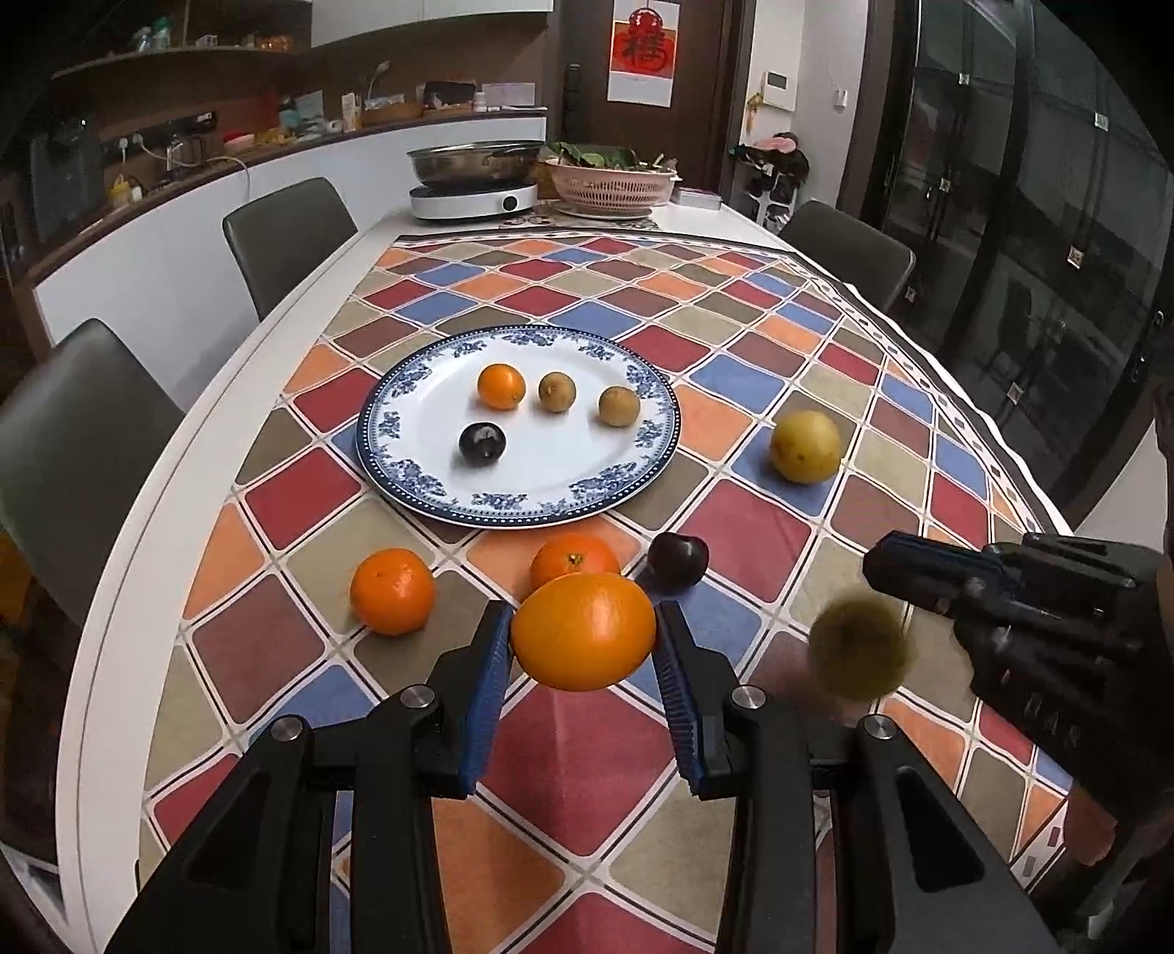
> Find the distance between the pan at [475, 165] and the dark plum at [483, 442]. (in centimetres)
approximately 66.1 cm
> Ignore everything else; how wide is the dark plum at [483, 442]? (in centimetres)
approximately 2.8 cm
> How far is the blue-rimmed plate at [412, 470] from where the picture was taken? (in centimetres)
approximately 25.4 cm
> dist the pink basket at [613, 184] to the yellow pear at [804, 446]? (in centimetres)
approximately 64.2 cm
